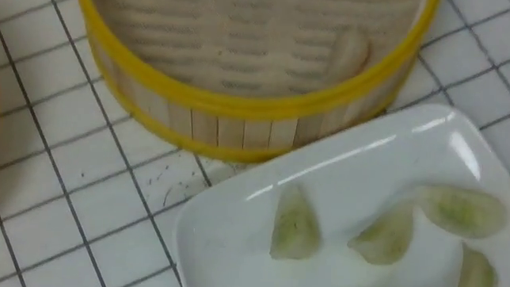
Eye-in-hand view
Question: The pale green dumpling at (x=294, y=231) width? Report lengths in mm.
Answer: 28

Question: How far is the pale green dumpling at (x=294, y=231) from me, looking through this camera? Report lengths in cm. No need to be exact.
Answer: 46

